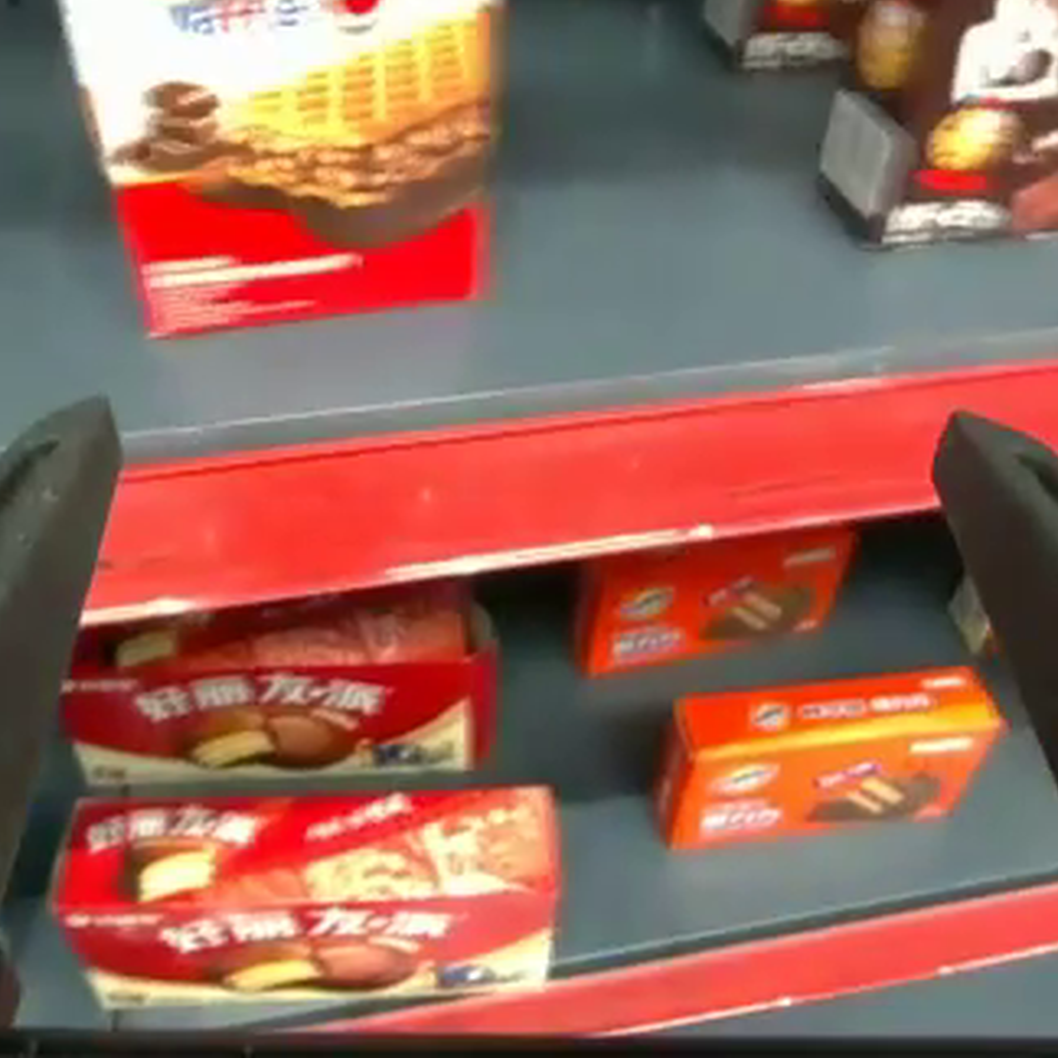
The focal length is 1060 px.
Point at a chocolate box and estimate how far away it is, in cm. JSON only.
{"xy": [1040, 17], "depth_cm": 28.8}
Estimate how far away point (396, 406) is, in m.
0.283
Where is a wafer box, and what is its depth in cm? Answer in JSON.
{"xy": [814, 759], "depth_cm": 56.2}
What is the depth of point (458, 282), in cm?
31.9
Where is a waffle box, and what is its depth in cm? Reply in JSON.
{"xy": [272, 896], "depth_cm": 48.0}
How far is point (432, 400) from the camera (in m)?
0.285
